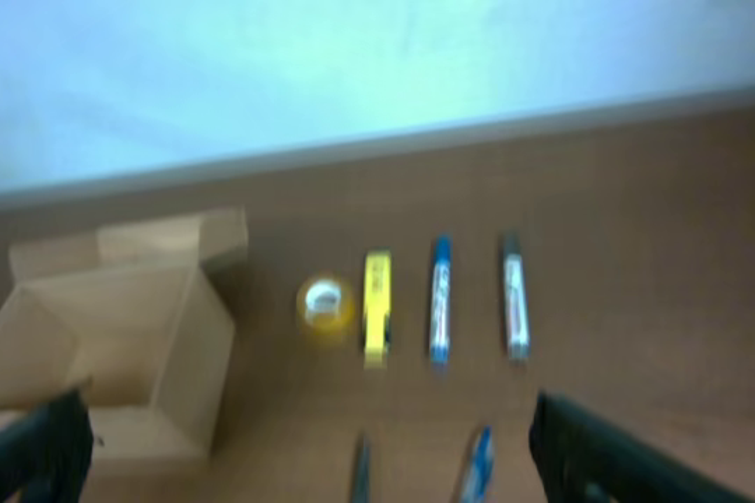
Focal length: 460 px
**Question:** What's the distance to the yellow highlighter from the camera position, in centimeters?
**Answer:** 43.6 centimeters

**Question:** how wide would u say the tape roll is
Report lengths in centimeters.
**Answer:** 5.7 centimeters

